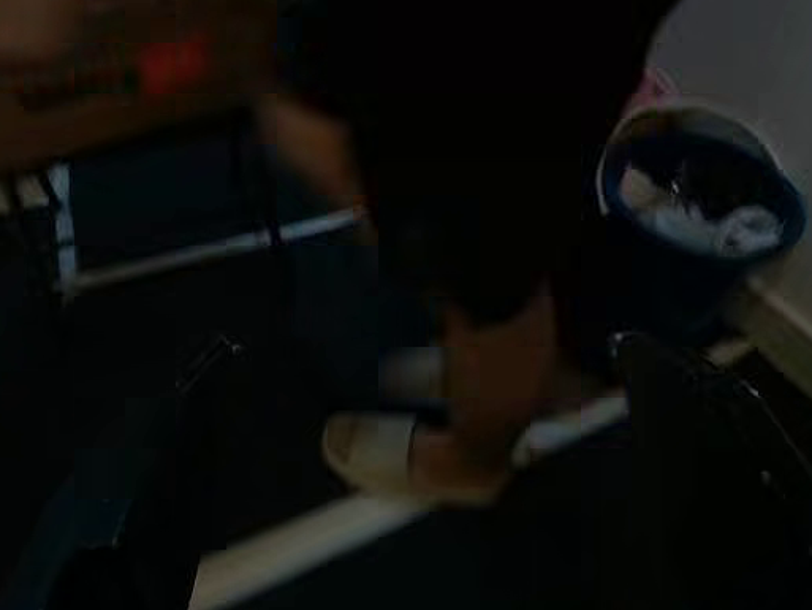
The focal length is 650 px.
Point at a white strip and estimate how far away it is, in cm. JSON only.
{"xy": [263, 563], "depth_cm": 85.2}
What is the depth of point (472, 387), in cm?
70.3
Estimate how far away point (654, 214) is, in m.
0.97
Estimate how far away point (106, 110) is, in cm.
82.3
